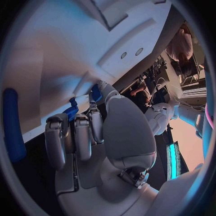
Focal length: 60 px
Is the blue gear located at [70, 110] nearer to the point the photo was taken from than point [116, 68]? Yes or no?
No

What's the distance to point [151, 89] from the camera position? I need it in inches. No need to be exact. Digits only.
42

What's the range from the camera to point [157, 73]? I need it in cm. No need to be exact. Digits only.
93

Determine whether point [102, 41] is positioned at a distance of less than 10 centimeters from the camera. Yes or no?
Yes

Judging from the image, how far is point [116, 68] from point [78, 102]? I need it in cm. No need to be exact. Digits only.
13

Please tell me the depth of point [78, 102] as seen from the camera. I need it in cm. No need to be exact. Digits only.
17

